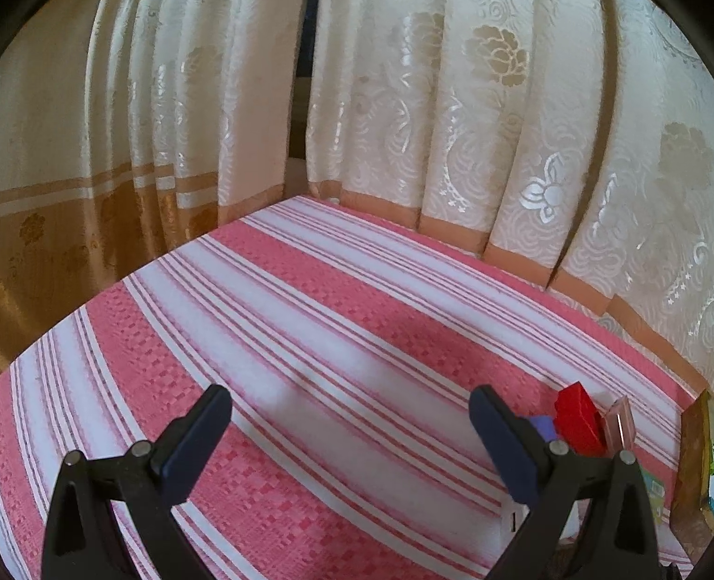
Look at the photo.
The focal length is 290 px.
### I want to know how far point column 407, row 545 is from the camera.
0.102 metres

### Camera distance of point column 399, row 206?
0.379 metres

### Can you tell how far point column 119, row 182 is from the camera?
0.606 metres

### Could you check which is nearer to the camera, point column 142, row 196 or point column 199, row 368?
Point column 199, row 368

### closer one? point column 192, row 160 / point column 269, row 463
Point column 269, row 463

